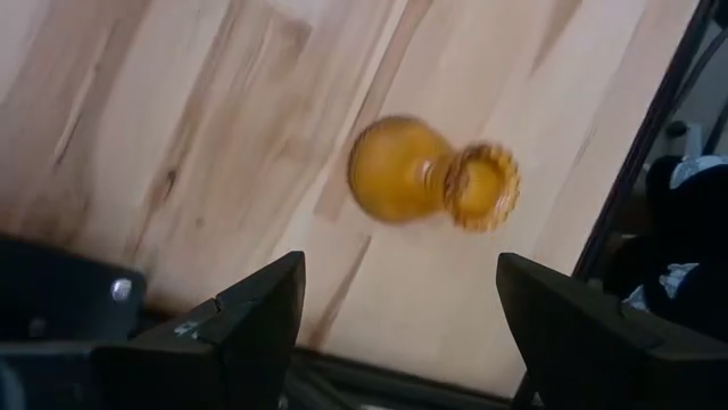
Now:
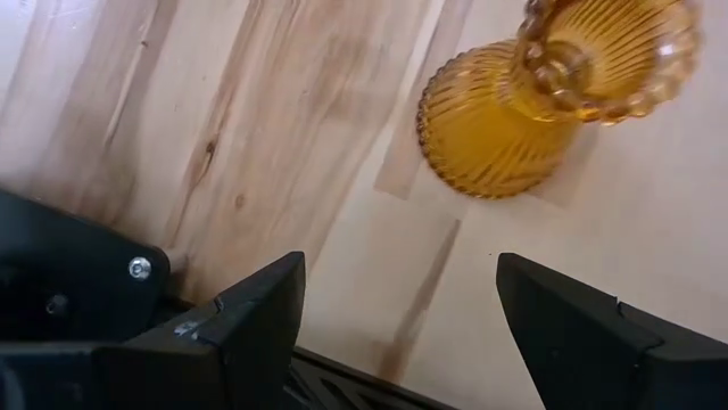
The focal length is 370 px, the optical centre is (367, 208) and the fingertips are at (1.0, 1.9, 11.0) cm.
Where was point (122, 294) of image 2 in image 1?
[102, 311]
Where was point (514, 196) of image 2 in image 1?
[409, 222]
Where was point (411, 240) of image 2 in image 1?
[336, 251]
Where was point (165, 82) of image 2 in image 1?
[122, 110]
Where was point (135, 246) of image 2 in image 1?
[115, 270]
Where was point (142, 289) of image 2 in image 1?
[122, 305]
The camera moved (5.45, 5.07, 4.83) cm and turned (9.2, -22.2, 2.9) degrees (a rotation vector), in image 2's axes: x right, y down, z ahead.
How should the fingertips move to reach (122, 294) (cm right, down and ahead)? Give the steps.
Match in image 1: (102, 311)
Lens distortion: small
Corrected for the turn = (102, 311) rotated by (-9.2, 22.2, -2.9) degrees = (277, 364)
Shift in x = 277 − 122 = 155 px
Pixels from centre = 277 − 367 = -90 px
Depth = (focal length × move right − pixels from centre × move ahead) / shift = (370 × 5.45 − (-90) × 4.83) / 155 = (2016.5 − (-434.7)) / 155 = 2451.2 / 155 = 15.8 cm
Right of the camera ≈ -10.6 cm
Down from the camera ≈ 3.7 cm
Offset = (right, down, depth) − fingertips = (-10.6, 3.7, 15.8) − (1.0, 1.9, 11.0) = (-11.6, 1.8, 4.8) cm
Between the fingers? no
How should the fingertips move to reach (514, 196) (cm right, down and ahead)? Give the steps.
Match in image 1: (409, 222)
Lens distortion: small
Corrected for the turn = (409, 222) rotated by (-9.2, 22.2, -2.9) degrees = (575, 283)
Shift in y = 283 − 196 = 87 px
Pixels from centre = 283 − 208 = 75 px
Depth = (focal length × move down − pixels from centre × move ahead) / shift = (370 × 5.07 − 75 × 4.83) / 87 = (1875.9 − 362.25) / 87 = 1513.65 / 87 = 17.4 cm
Right of the camera = (x − centre x) × depth / focal length = (514 − 367) × 17.4 / 370 = 6.9 cm
Down from the camera = (y − centre y) × depth / focal length = (196 − 208) × 17.4 / 370 = -0.6 cm
Offset = (right, down, depth) − fingertips = (6.9, -0.6, 17.4) − (1.0, 1.9, 11.0) = (5.9, -2.5, 6.4) cm
Between the fingers? no
